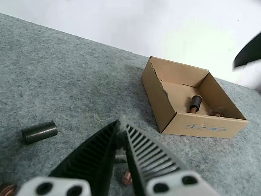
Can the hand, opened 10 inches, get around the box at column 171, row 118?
Yes.

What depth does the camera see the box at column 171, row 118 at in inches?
10.5

